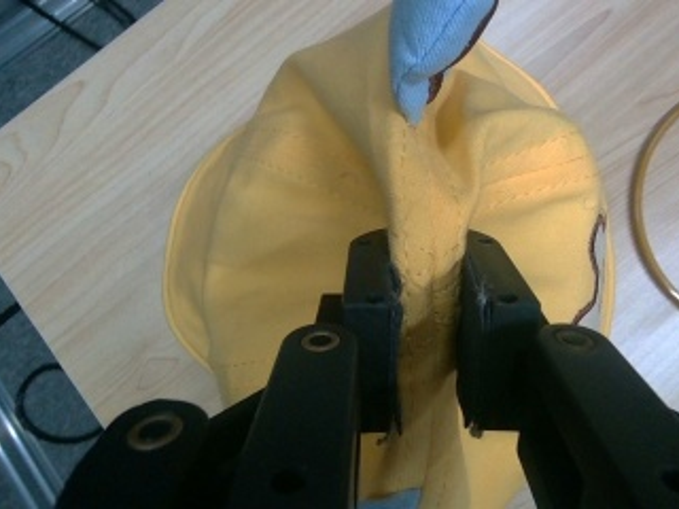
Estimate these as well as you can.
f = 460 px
1. Find the distance between the surface at (187, 111) and the camera.
about 310 mm
2. What distance separates the surface at (187, 111) from the surface at (423, 310)?
about 269 mm
3. Can you tell me which is farther away, the surface at (268, 60) or the surface at (525, 357)?
the surface at (268, 60)
